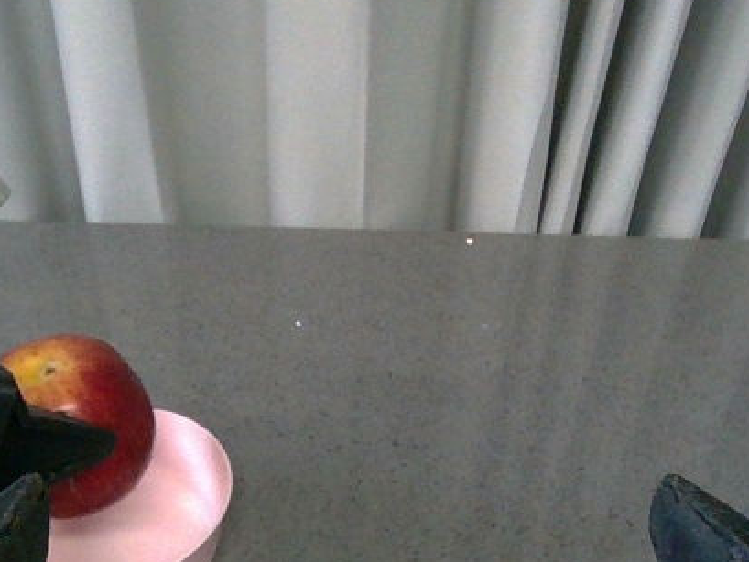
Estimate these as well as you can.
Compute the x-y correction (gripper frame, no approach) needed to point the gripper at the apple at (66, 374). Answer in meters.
Left by 0.115 m, down by 0.121 m

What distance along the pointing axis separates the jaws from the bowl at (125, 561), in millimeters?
197 mm

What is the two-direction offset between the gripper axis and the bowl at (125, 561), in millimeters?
Left by 96 mm, down by 228 mm

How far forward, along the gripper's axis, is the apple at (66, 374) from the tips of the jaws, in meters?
0.213 m

